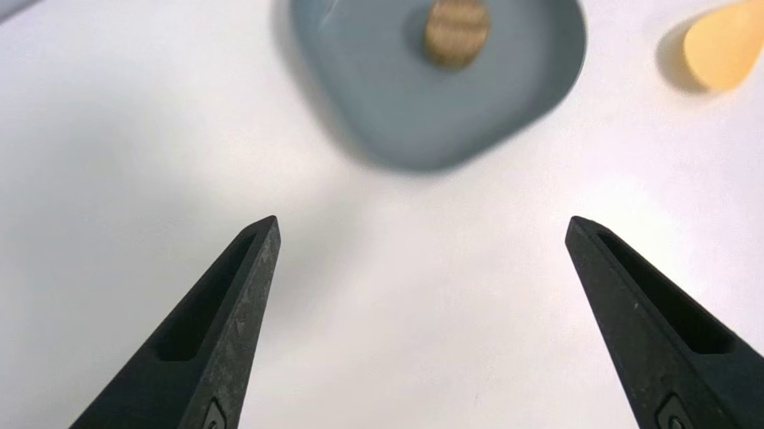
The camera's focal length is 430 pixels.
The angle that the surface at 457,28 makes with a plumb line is 86 degrees.
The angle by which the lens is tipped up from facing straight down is 2 degrees.
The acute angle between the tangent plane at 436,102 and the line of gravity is 89 degrees.
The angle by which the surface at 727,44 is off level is 1 degree.
